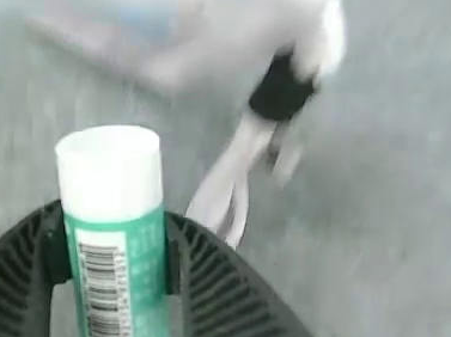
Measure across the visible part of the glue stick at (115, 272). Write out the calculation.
Actual size: about 2.1 cm
Opposite edges: (73, 276), (165, 269)
Size in the image = sqrt((165 - 73)^2 + (276 - 269)^2) = 92 px
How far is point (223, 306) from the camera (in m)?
0.096
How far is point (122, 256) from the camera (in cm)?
11.7
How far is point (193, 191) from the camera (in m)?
0.292
